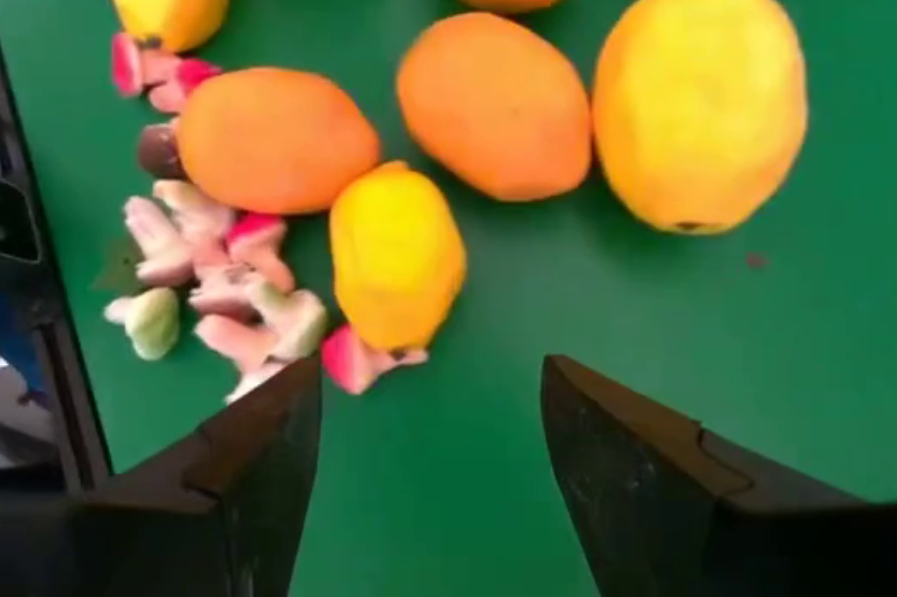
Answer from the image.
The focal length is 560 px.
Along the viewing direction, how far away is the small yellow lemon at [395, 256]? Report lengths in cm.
Maybe 19.4 cm.

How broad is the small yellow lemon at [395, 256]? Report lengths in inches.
I'd estimate 1.9 in.

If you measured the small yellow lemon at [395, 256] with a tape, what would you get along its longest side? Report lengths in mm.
Around 70 mm long.

